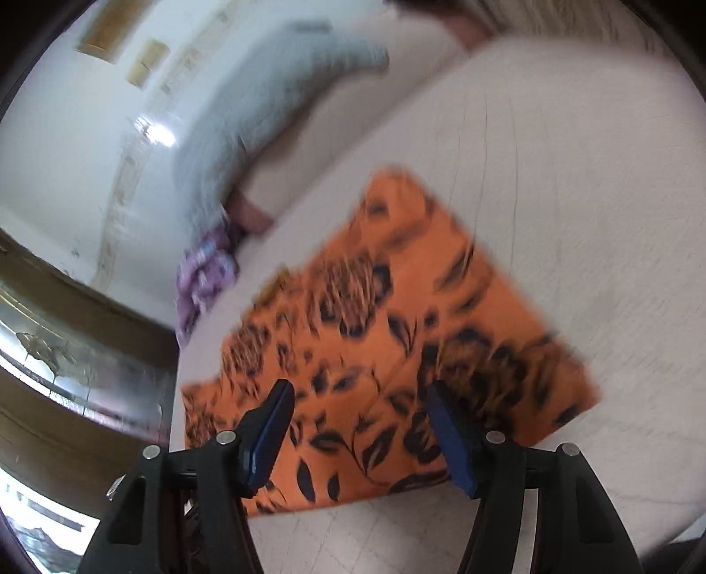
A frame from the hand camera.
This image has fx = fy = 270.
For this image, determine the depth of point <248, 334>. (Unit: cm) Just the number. 32.3
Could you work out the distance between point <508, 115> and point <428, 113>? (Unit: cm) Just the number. 16.9
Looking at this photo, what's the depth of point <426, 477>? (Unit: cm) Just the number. 12.2
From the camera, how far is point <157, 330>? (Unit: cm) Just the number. 110.8
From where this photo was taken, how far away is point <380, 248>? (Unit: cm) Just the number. 21.0
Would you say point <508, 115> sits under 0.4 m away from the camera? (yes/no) Yes.
